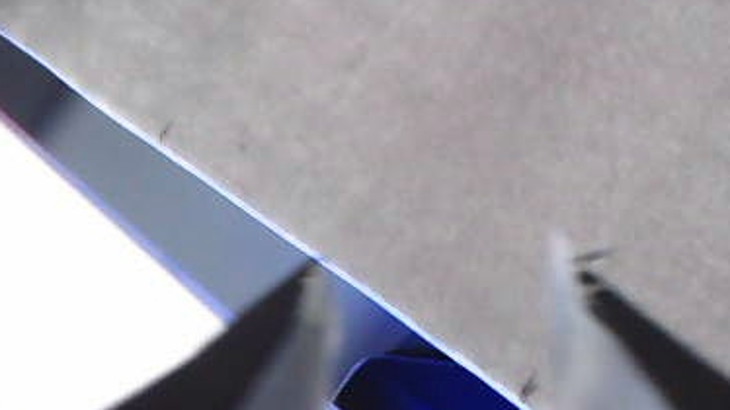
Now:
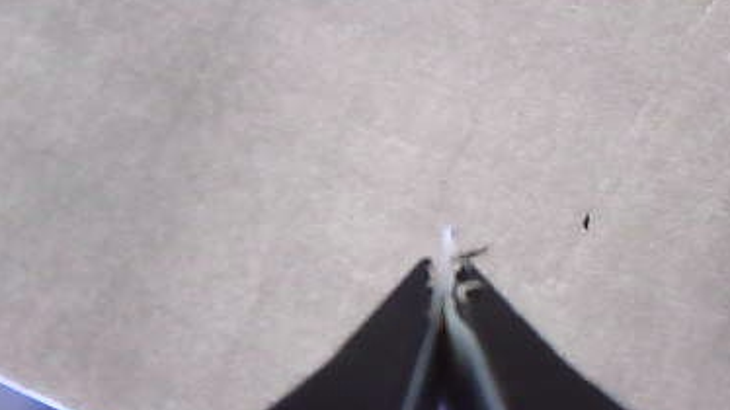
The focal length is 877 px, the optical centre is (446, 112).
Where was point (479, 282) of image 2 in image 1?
on the gripper
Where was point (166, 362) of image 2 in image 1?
[513, 307]
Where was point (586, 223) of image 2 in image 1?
out of view
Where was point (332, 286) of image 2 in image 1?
[683, 266]
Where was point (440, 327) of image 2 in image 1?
on the gripper
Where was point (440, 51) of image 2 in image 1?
out of view
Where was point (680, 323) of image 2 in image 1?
out of view
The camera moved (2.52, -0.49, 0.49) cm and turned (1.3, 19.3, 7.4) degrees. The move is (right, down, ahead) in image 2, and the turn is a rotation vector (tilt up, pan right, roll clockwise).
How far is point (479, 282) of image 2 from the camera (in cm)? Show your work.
In image 1: it moves with the camera, so can't triangulate
Estimated depth ~ 12.1 cm
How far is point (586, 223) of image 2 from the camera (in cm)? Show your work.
In image 1: out of view, so can't triangulate
Estimated depth ~ 33.2 cm
